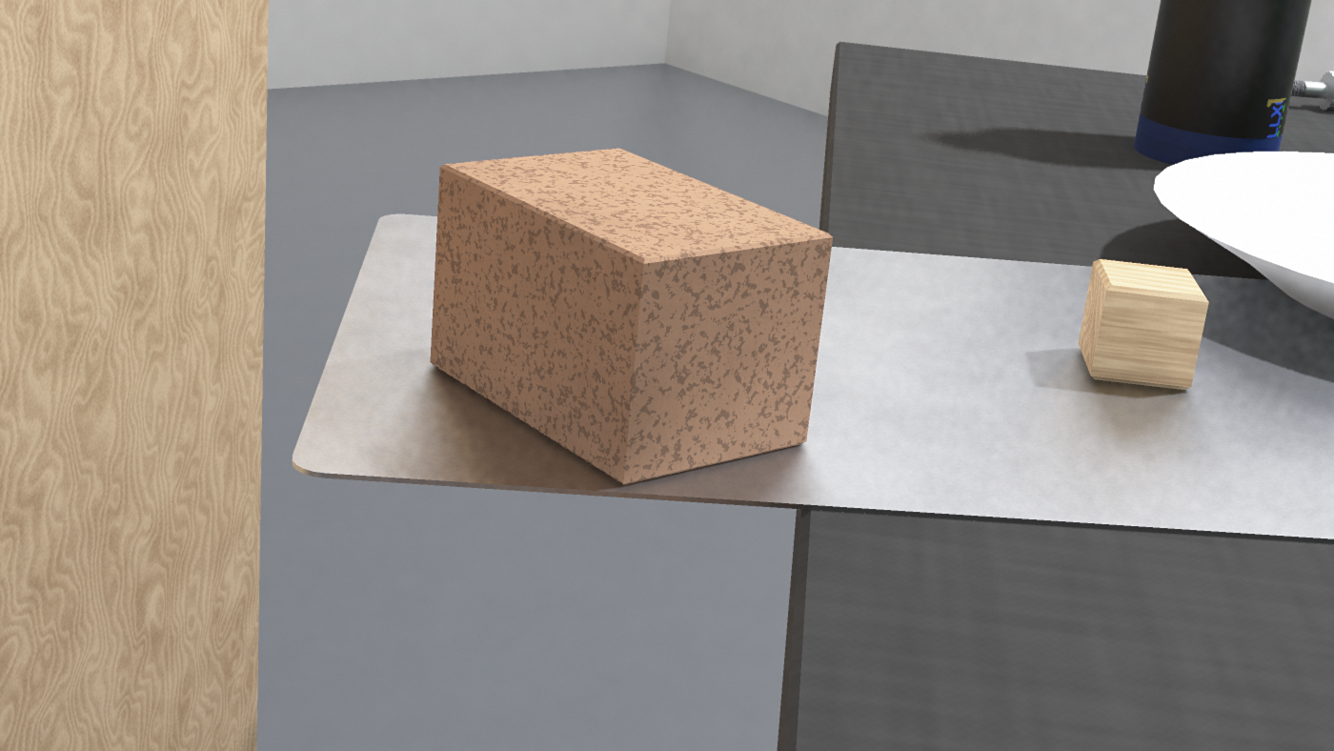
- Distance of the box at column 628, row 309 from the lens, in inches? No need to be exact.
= 15
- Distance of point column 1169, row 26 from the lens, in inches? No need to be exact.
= 29
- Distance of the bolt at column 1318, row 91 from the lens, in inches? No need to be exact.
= 35
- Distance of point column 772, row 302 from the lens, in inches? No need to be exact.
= 16
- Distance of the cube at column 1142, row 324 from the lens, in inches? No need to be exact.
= 19
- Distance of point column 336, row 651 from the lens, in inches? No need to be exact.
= 68
